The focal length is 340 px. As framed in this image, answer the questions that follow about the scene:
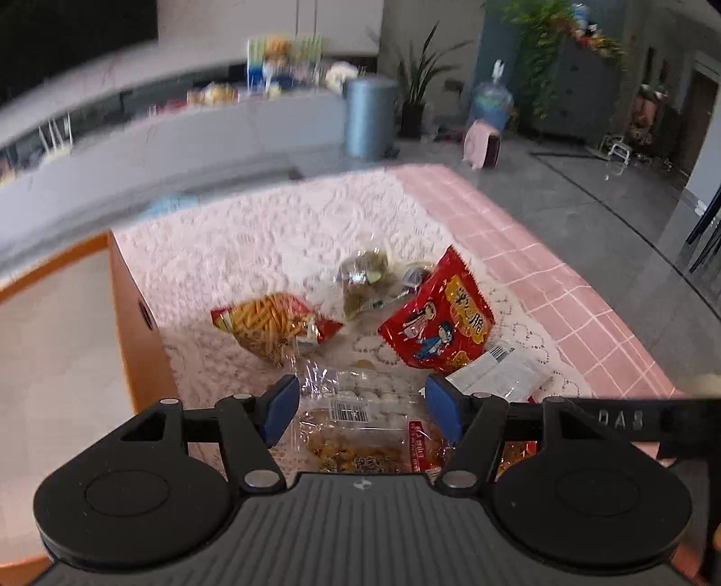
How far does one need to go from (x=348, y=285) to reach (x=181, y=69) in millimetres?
1679

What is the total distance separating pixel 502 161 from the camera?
5.650ft

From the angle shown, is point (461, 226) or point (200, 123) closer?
point (461, 226)

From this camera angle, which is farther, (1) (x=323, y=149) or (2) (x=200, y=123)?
(1) (x=323, y=149)

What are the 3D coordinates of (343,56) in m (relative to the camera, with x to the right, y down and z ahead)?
(-0.105, -1.356, 1.496)

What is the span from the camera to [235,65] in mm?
1331

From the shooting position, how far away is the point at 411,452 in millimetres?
203

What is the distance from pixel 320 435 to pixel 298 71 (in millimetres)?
1733

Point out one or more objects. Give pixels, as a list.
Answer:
- orange box (135,334)
- lace cloth (253,253)

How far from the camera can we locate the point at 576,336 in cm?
31.8

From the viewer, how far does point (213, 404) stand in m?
0.240

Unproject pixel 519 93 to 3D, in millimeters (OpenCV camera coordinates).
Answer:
(1209, -1608, 2019)

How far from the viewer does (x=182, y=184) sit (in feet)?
4.326

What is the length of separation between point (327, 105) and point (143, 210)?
3.228 ft

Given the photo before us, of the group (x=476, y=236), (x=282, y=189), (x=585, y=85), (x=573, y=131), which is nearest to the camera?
(x=476, y=236)

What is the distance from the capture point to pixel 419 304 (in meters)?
0.256

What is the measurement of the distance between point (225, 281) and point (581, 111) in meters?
3.109

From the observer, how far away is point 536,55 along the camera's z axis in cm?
169.0
